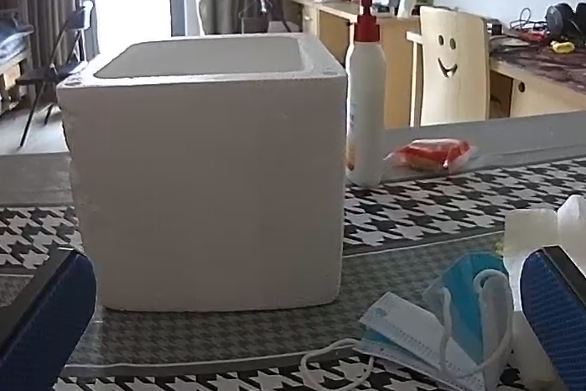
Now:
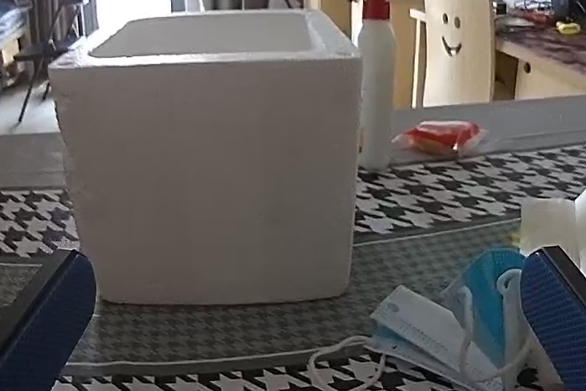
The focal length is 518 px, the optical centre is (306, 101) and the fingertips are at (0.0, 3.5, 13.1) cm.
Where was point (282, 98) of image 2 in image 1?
[273, 115]
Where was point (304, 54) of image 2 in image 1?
[294, 74]
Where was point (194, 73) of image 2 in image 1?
[191, 92]
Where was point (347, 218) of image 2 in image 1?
[336, 230]
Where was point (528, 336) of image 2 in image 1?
[507, 334]
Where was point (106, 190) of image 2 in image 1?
[111, 203]
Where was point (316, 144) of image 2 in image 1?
[304, 159]
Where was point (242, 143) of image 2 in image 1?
[236, 158]
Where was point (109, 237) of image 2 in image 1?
[112, 248]
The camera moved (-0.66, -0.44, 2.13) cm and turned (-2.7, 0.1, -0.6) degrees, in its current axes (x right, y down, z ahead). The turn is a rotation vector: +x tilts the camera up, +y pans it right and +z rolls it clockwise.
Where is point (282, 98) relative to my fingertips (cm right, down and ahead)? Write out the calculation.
In image 1: (273, 115)
Lens distortion: small
With the camera's turn undone = (273, 115) rotated by (2.7, -0.1, 0.6) degrees = (272, 90)
Shift in x = 272 - 282 = -10 px
Pixels from centre = 272 - 306 = -34 px
Depth = (focal length * move right - pixels from centre * move ahead) / shift = (518 * (-0.66) - (-34) * 2.13) / (-10) = (-341.88 - (-72.42)) / (-10) = -269.46 / (-10) = 26.9 cm
Right of the camera = (x - centre x) * depth / focal length = (282 - 306) * 26.9 / 518 = -1.2 cm
Down from the camera = (y - centre y) * depth / focal length = (98 - 101) * 26.9 / 518 = -0.2 cm
From the fingertips = (right, down, depth) - fingertips = (-1.2, -0.2, 26.9) - (0.0, 3.5, 13.1) = (-1.2, -3.7, 13.8) cm
Between the fingers? no
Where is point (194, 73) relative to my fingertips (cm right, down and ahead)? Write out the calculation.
In image 1: (191, 92)
Lens distortion: small
With the camera's turn undone = (191, 92) rotated by (2.7, -0.1, 0.6) degrees = (190, 66)
Shift in y = 66 - 73 = -7 px, too small to triangulate
Estimated depth ≈ 26.2 cm
Right of the camera ≈ -5.8 cm
Down from the camera ≈ -1.5 cm
From the fingertips = (right, down, depth) - fingertips = (-5.8, -1.5, 26.2) - (0.0, 3.5, 13.1) = (-5.8, -5.0, 13.1) cm
Between the fingers? no
